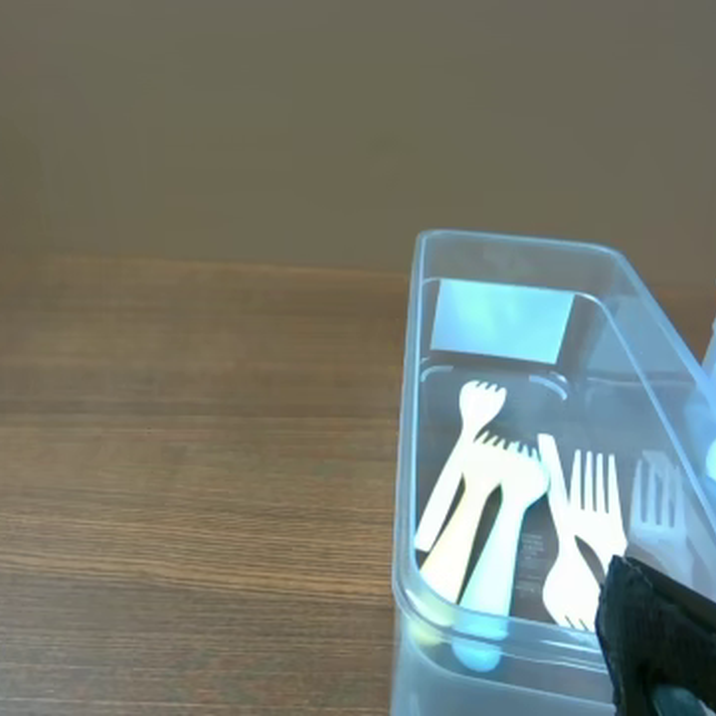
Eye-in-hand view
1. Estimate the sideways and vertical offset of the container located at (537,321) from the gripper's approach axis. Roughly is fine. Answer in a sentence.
Aligning the claw with the container located at (537,321) in the gripper frame takes 7 inches right and 4 inches down.
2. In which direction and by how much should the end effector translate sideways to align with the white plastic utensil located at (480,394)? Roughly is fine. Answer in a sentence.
The side offset from the fingertips to the white plastic utensil located at (480,394) works out to 5 inches right.
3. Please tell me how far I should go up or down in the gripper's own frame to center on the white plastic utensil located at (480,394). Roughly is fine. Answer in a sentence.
The gripper's vertical error to the white plastic utensil located at (480,394), expressed in its own frame, is 6 inches down.
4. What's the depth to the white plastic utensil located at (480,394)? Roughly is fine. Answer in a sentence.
The white plastic utensil located at (480,394) is at a depth of 17 inches.
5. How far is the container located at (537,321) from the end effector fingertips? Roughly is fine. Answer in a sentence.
From the end effector fingertips to the container located at (537,321) it is 16 inches.
